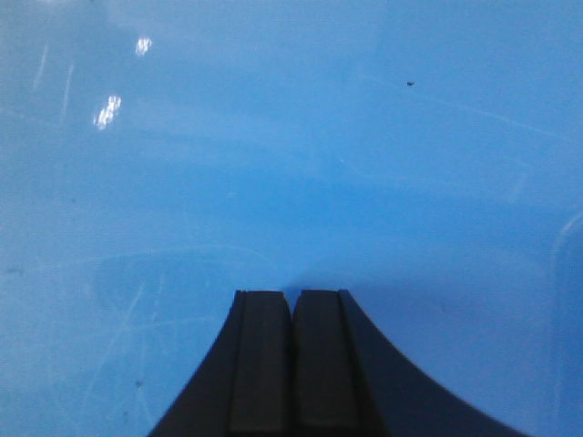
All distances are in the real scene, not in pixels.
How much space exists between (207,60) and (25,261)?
8.7cm

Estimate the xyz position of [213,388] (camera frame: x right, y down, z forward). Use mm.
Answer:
(-13, 31, 76)

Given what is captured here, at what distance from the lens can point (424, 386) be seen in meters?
0.074

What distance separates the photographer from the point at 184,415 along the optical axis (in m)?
0.069

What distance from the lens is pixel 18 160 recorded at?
0.476 ft

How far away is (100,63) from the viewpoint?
0.500 ft

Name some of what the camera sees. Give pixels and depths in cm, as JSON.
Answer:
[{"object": "glossy blue door", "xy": [272, 137], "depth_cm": 15.4}]

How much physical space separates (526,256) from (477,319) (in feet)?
0.089

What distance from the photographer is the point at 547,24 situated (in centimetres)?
16.7

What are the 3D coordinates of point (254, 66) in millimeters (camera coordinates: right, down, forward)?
(-12, -48, 158)

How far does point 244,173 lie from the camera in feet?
0.494

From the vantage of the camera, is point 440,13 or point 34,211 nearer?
point 34,211

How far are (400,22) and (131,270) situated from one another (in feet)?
0.413

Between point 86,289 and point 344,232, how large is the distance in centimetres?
8.3

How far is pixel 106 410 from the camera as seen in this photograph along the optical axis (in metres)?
0.135

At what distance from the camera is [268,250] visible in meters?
0.146
